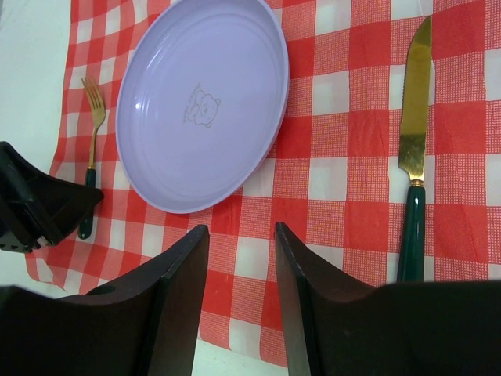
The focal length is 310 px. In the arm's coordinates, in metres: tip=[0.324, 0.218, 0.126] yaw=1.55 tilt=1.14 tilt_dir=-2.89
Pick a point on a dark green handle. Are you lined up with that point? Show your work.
Dark green handle: pixel (411, 262)
Where the gripper would land if it went straight down: (308, 236)
Gap right in the image ≈ 0.066 m
Gap up in the image ≈ -0.019 m
Image right, in the arm's axes = (cos(yaw), sin(yaw)) = (cos(1.55), sin(1.55)) = (0.021, 1.000)
Image up, in the arm's axes = (-sin(yaw), cos(yaw)) = (-1.000, 0.021)
Move = gap right × image right + gap up × image up = 0.066 × (0.021, 1.000) + (-0.019) × (-1.000, 0.021) = (0.020, 0.066) m
New position = tip + move = (0.324, 0.218) + (0.020, 0.066) = (0.344, 0.284) m
Length of the move = √(0.020² + 0.066²) = 0.069 m
Lined up (within 0.02 m)? 0.069 ≥ 0.02, so no
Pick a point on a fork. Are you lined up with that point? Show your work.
Fork: pixel (98, 110)
Where the gripper would land if it went straight down: (308, 236)
Gap right in the image ≈ -0.257 m
Gap up in the image ≈ 0.159 m
Image right, in the arm's axes = (cos(yaw), sin(yaw)) = (cos(1.55), sin(1.55)) = (0.021, 1.000)
Image up, in the arm's axes = (-sin(yaw), cos(yaw)) = (-1.000, 0.021)
Move = gap right × image right + gap up × image up = -0.257 × (0.021, 1.000) + 0.159 × (-1.000, 0.021) = (-0.164, -0.254) m
New position = tip + move = (0.324, 0.218) + (-0.164, -0.254) = (0.160, -0.036) m
Length of the move = √((-0.164)² + (-0.254)²) = 0.302 m
Lined up (within 0.02 m)? 0.302 ≥ 0.02, so no
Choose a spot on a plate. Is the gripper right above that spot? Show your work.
Plate: pixel (204, 89)
Where the gripper would land if it went straight down: (308, 236)
Gap right in the image ≈ -0.092 m
Gap up in the image ≈ 0.138 m
Image right, in the arm's axes = (cos(yaw), sin(yaw)) = (cos(1.55), sin(1.55)) = (0.021, 1.000)
Image up, in the arm's axes = (-sin(yaw), cos(yaw)) = (-1.000, 0.021)
Move = gap right × image right + gap up × image up = -0.092 × (0.021, 1.000) + 0.138 × (-1.000, 0.021) = (-0.140, -0.089) m
New position = tip + move = (0.324, 0.218) + (-0.140, -0.089) = (0.184, 0.129) m
Length of the move = √((-0.140)² + (-0.089)²) = 0.166 m
Lined up (within 0.02 m)? 0.166 ≥ 0.02, so no
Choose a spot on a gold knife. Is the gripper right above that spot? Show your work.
Gold knife: pixel (412, 125)
Where the gripper would land if it went straight down: (308, 236)
Gap right in the image ≈ 0.076 m
Gap up in the image ≈ 0.069 m
Image right, in the arm's axes = (cos(yaw), sin(yaw)) = (cos(1.55), sin(1.55)) = (0.021, 1.000)
Image up, in the arm's axes = (-sin(yaw), cos(yaw)) = (-1.000, 0.021)
Move = gap right × image right + gap up × image up = 0.076 × (0.021, 1.000) + 0.069 × (-1.000, 0.021) = (-0.067, 0.077) m
New position = tip + move = (0.324, 0.218) + (-0.067, 0.077) = (0.257, 0.295) m
Length of the move = √((-0.067)² + 0.077²) = 0.102 m
Lined up (within 0.02 m)? 0.102 ≥ 0.02, so no
